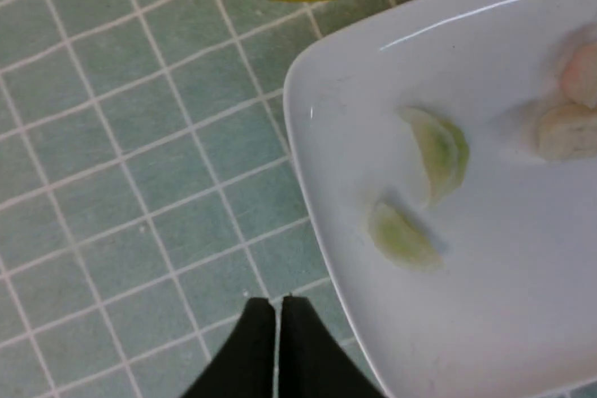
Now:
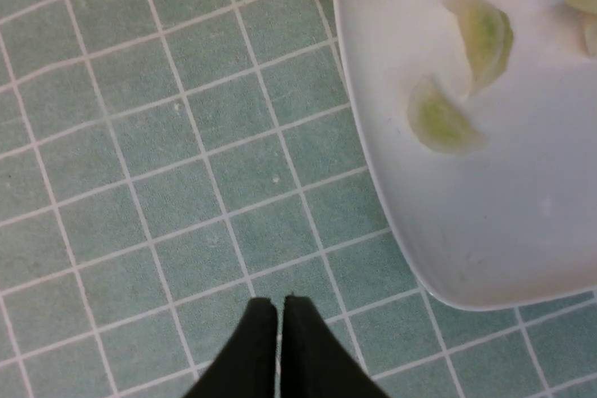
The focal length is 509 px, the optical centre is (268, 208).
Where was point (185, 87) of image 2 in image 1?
[149, 209]
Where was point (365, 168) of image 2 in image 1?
[330, 278]
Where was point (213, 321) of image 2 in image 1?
out of view
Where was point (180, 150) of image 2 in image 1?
[149, 271]
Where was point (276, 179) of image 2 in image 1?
[245, 293]
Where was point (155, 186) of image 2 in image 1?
[127, 309]
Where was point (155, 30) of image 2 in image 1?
[114, 156]
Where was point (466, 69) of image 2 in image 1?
[423, 178]
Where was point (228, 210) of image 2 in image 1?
[200, 326]
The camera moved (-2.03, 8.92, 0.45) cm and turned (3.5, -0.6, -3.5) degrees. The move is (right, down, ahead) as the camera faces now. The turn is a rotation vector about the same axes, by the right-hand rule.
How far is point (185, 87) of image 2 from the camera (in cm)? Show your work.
Match in image 1: (149, 209)
Lens distortion: small
Without the rotation = (149, 209) rotated by (-3.5, 0.6, 3.5) degrees = (154, 233)
Parallax in y = 233 - 87 = 146 px
Pixels from centre = 233 - 208 = 25 px
Depth = (focal length * move down - pixels from centre * move ahead) / parallax = (509 * 8.92 - 25 * 0.45) / 146 = (4540.28 - 11.25) / 146 = 4529.03 / 146 = 31.0 cm
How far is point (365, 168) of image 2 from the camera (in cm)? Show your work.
Match in image 1: (330, 278)
Lens distortion: small
Without the rotation = (330, 278) rotated by (-3.5, 0.6, 3.5) degrees = (331, 314)
Parallax in y = 314 - 168 = 146 px
Pixels from centre = 314 - 208 = 106 px
Depth = (focal length * move down - pixels from centre * move ahead) / parallax = (509 * 8.92 - 106 * 0.45) / 146 = (4540.28 - 47.7) / 146 = 4492.58 / 146 = 30.8 cm
